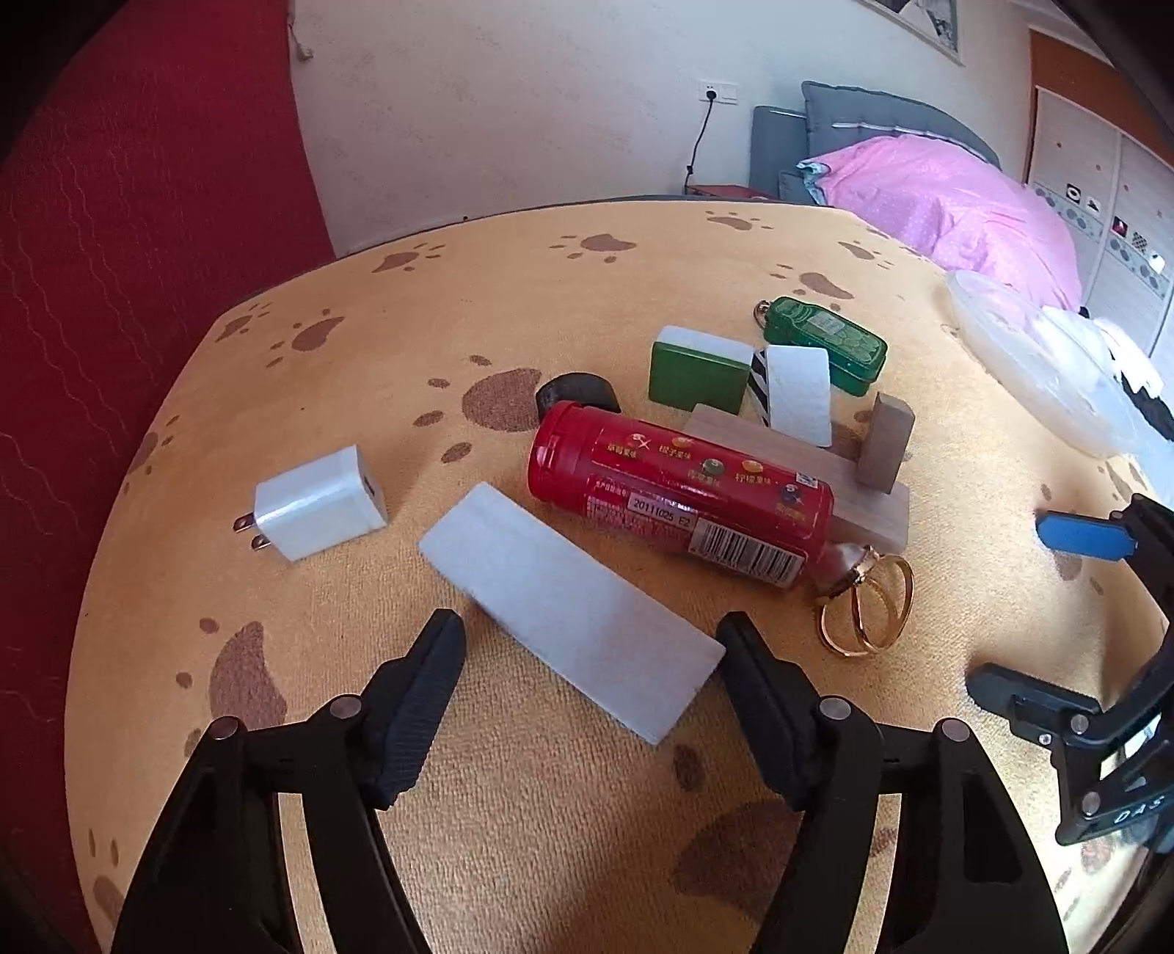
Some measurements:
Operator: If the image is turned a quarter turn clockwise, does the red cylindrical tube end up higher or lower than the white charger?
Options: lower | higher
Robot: lower
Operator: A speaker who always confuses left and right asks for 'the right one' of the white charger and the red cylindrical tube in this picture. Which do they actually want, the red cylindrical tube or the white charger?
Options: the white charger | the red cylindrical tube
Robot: the white charger
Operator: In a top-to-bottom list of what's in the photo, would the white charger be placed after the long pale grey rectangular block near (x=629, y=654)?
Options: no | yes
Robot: no
